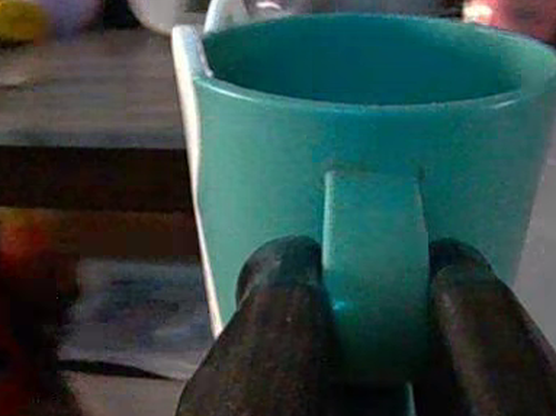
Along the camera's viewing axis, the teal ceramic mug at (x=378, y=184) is 8.8 cm out.
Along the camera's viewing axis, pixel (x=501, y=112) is 9.6 cm out.
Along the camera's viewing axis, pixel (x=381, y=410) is 8.2 cm out.
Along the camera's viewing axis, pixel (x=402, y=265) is 7.7 cm out.
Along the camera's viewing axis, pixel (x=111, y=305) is 110.1 cm out.
